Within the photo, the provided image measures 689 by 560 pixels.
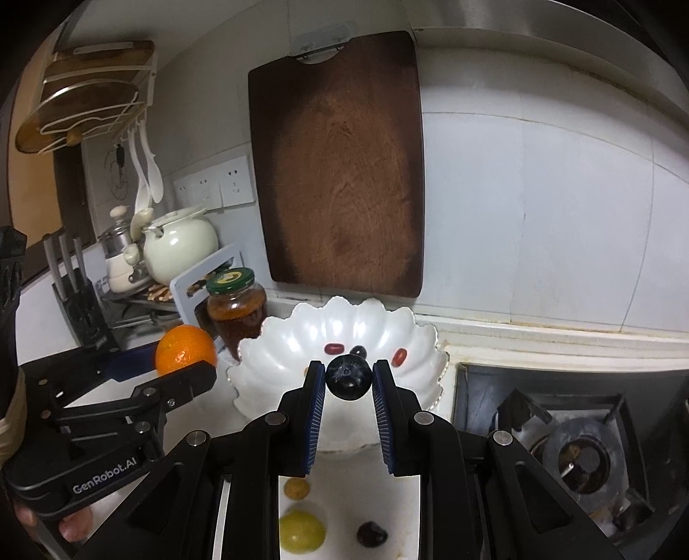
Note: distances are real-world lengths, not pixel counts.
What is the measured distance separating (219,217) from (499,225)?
0.517 meters

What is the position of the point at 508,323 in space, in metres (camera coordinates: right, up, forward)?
(0.266, -0.045, 0.381)

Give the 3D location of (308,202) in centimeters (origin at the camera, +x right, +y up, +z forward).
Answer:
(-6.0, 14.0, 38.0)

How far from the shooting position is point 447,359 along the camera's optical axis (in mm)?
294

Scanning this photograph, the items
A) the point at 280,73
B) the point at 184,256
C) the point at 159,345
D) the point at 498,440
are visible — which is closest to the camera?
the point at 498,440

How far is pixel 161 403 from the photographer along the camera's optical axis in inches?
3.66

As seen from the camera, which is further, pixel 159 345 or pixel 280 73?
pixel 280 73

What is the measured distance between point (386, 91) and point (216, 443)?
0.374m

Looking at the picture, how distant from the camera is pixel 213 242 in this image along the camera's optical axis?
1.496 feet

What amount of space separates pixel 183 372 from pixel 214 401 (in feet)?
0.945

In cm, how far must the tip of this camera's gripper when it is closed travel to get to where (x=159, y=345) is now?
12.0

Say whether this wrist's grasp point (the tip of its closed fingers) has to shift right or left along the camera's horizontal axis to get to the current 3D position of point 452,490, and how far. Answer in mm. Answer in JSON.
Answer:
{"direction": "right", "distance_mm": 23}

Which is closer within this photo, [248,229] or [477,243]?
[477,243]

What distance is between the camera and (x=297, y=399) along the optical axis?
9.1cm

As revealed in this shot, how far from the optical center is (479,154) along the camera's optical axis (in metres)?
0.284

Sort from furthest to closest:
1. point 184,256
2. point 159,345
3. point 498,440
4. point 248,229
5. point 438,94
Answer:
point 248,229, point 184,256, point 438,94, point 159,345, point 498,440

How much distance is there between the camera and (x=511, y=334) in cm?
37.2

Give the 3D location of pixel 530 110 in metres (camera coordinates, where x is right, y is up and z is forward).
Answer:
(0.240, 0.244, 0.221)

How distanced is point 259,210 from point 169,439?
414mm

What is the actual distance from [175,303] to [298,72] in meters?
0.416

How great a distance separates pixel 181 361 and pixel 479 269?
0.383 metres

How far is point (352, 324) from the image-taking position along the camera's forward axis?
0.445m

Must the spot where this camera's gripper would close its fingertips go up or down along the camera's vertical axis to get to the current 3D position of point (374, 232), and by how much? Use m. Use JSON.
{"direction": "up", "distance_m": 0.126}

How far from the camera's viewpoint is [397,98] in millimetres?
263

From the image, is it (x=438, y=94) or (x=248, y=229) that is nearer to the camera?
(x=438, y=94)

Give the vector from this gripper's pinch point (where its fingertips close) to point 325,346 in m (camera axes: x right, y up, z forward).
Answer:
(-0.037, -0.044, 0.293)

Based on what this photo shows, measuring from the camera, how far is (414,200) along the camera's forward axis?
32.1cm
